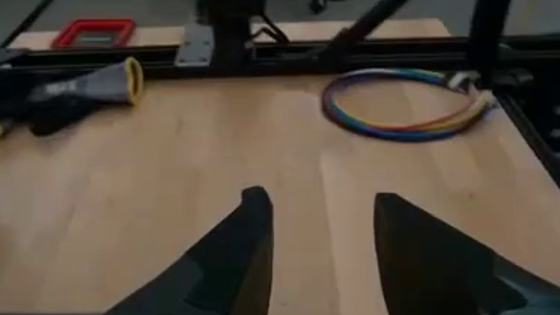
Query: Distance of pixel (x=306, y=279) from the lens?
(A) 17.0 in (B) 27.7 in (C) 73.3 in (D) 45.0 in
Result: A
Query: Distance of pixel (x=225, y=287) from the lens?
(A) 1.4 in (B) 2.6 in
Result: B
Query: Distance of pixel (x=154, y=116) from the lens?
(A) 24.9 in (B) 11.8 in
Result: A
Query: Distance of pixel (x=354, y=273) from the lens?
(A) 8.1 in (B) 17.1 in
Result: B
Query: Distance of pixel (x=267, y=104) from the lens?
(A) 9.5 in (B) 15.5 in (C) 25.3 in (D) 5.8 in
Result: C
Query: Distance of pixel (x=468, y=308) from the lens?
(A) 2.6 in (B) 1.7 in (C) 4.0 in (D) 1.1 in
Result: A
